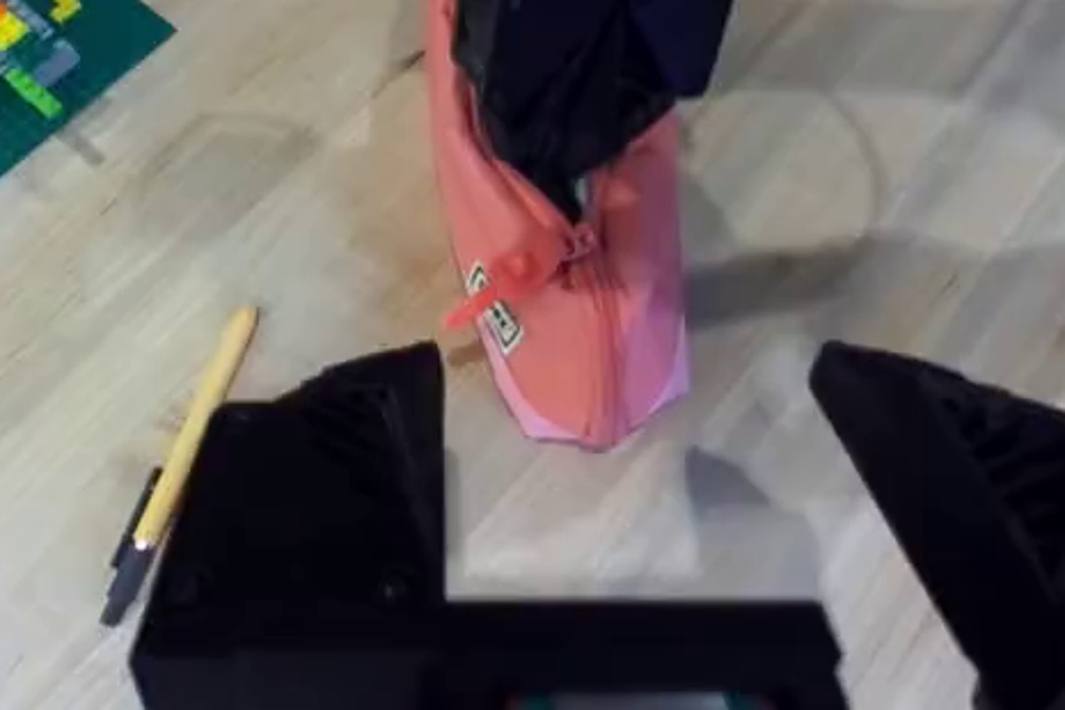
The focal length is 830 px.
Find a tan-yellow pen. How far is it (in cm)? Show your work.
Pixel: (138, 546)
Endpoints: (104, 624), (246, 308)
Size in pixels = sqrt((246 - 104)^2 + (624 - 308)^2) = 346 px
Real size: about 14.2 cm
Depth = focal length * real size / size in pixels = 830 * 14.2 / 346 = 34.1 cm
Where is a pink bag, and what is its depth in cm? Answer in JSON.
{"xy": [571, 301], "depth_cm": 29.7}
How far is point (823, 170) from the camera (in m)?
0.41
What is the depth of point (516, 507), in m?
0.35
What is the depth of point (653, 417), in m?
0.36
